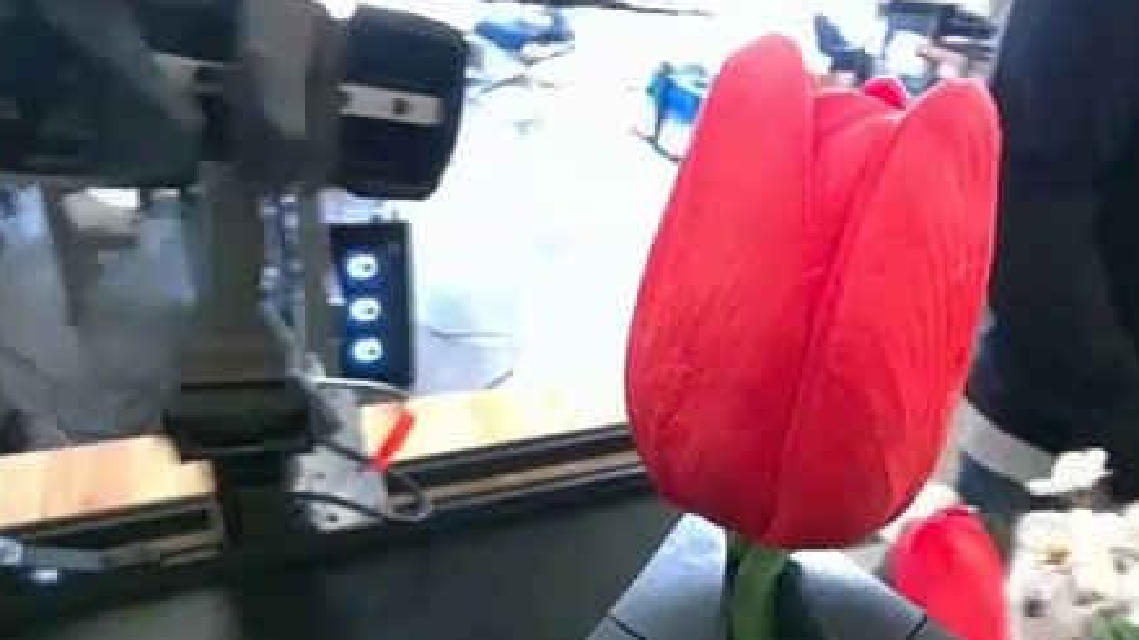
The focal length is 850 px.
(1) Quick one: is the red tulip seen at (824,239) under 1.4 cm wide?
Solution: No
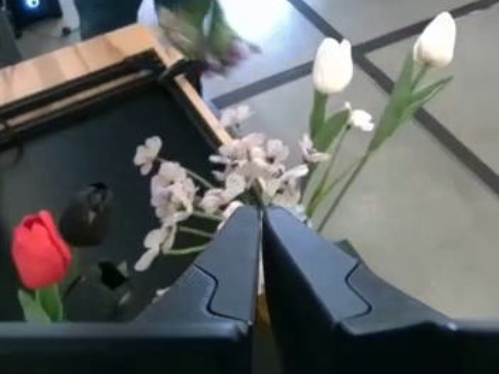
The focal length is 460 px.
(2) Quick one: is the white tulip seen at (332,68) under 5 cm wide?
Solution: Yes
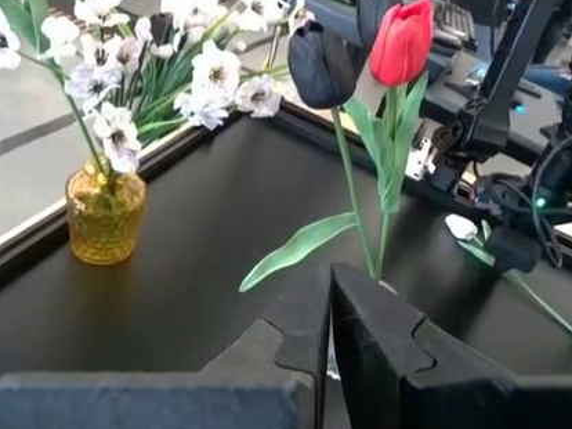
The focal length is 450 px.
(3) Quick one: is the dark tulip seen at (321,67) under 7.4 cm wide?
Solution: Yes
